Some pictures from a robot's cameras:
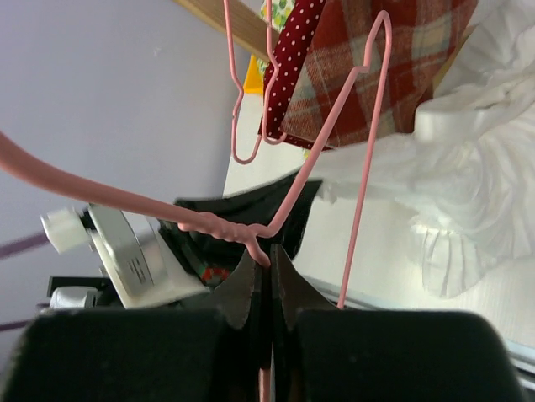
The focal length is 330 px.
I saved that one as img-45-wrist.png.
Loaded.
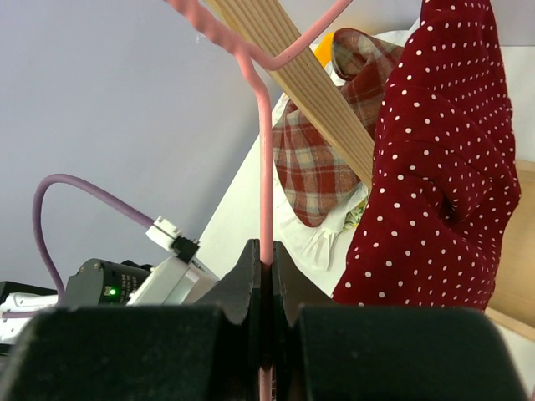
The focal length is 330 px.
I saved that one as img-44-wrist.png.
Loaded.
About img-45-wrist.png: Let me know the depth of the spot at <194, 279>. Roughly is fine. 21cm
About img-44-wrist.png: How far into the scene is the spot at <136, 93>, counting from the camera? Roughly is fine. 74cm
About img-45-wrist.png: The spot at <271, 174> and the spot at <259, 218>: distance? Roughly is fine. 62cm
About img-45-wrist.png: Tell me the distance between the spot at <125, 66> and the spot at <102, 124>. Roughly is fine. 17cm
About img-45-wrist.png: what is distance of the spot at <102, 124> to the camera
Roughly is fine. 82cm
